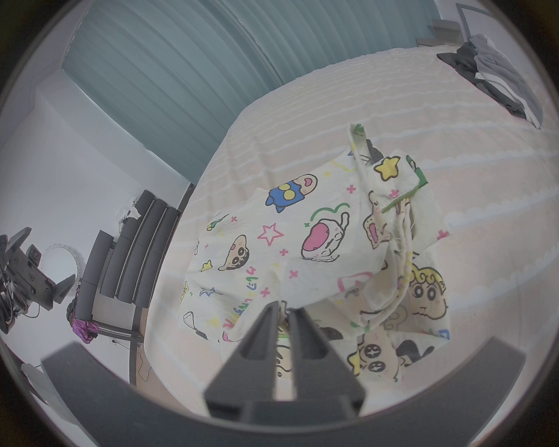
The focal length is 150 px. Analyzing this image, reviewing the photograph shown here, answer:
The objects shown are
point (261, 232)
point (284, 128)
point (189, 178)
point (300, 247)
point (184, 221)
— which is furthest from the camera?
point (189, 178)

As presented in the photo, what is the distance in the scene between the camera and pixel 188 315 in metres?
0.142

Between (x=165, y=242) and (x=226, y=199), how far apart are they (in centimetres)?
166.6

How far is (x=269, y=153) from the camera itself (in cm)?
34.0

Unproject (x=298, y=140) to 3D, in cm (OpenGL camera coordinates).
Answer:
(4.1, 18.4, -30.5)

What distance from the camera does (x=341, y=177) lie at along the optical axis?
5.29 inches

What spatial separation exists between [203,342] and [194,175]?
86.08 inches

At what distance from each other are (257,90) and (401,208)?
147.8cm

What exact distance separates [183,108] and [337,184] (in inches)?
69.39

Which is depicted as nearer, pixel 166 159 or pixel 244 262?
pixel 244 262

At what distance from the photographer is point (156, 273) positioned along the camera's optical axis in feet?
4.243

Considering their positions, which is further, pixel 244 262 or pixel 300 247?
pixel 244 262

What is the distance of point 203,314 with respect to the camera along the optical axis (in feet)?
0.433

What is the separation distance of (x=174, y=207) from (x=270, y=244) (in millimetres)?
2059

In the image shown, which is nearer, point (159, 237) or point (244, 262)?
point (244, 262)

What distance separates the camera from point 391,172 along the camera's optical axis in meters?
0.095

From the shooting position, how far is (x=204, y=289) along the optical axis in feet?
0.500

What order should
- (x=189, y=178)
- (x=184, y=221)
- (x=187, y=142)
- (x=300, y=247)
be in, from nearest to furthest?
(x=300, y=247)
(x=184, y=221)
(x=187, y=142)
(x=189, y=178)

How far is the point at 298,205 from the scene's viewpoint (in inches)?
5.83

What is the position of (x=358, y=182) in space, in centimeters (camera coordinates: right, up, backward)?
(7.0, 3.6, -12.2)

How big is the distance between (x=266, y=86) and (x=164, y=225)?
1.783m

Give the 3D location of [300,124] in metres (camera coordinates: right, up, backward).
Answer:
(0.054, 0.251, -0.340)

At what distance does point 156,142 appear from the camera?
1.326 metres
